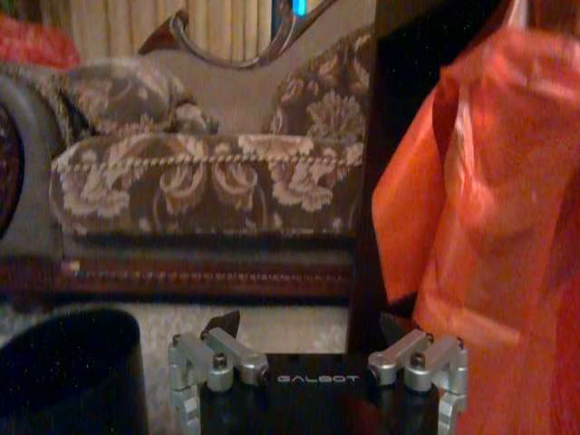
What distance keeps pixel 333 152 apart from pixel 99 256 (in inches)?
31.86

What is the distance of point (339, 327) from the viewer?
3.371 feet

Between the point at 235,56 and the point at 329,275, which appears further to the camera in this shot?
the point at 235,56

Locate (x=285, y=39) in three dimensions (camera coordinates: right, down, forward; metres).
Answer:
(-0.042, -0.828, 1.759)

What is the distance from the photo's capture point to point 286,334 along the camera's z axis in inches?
38.93

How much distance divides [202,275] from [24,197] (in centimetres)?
56.3

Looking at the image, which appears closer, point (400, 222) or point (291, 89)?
point (400, 222)

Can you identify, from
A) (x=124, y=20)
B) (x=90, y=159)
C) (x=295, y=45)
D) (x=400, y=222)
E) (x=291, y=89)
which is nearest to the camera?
(x=400, y=222)

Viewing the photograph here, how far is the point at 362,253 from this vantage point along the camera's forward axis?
0.65 meters

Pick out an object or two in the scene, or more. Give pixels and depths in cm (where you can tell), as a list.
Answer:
- dark curved wall [68, 375]: 58.9 cm
- garbage bag [489, 227]

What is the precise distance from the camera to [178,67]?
5.492 feet

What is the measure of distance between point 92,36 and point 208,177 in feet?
6.86

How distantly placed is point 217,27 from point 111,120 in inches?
61.61

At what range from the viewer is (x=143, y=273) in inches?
39.00

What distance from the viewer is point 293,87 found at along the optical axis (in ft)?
4.86

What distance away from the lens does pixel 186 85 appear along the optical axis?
166.5 cm

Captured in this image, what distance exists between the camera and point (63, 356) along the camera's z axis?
22.74 inches

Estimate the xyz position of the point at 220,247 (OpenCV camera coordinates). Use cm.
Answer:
(-24.3, 6.1, 100.4)
